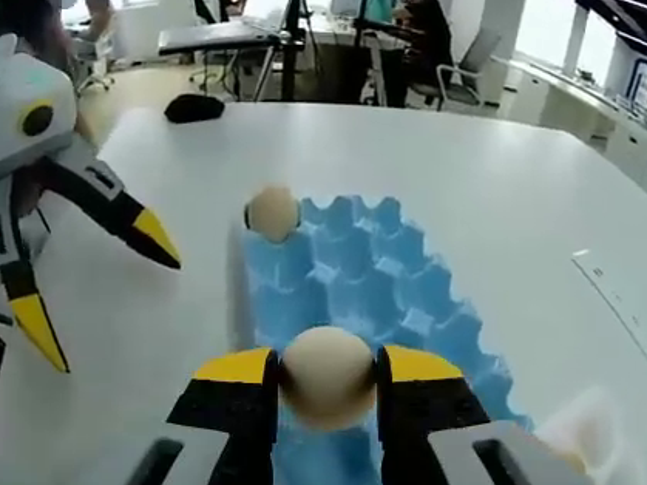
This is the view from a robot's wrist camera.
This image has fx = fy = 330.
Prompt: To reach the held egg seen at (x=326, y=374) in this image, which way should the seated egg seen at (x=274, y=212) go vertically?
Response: down

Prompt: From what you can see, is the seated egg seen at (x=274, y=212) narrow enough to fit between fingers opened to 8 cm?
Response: yes

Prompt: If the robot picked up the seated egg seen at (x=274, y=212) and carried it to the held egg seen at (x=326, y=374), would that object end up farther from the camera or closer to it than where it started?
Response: closer

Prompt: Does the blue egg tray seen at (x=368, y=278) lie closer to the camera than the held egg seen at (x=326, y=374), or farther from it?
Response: farther

